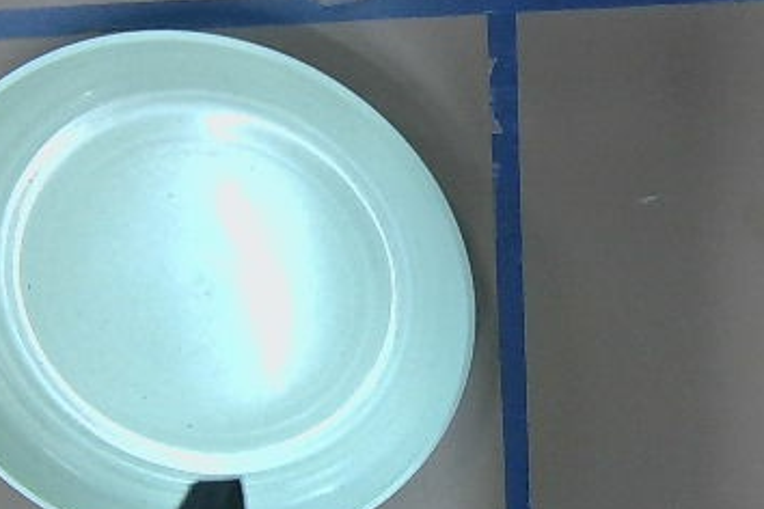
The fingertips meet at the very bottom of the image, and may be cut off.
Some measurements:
Input: What's the approach-axis offset to the plate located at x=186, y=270 from the fingertips? Report lengths in cm. A rough figure will do. Tell me briefly.
Output: 21 cm or so.
Input: Is the plate left or right of the gripper, and by how much? Report lengths in cm. A rough figure will do. Tell me briefly.
Output: Around 12 cm left.
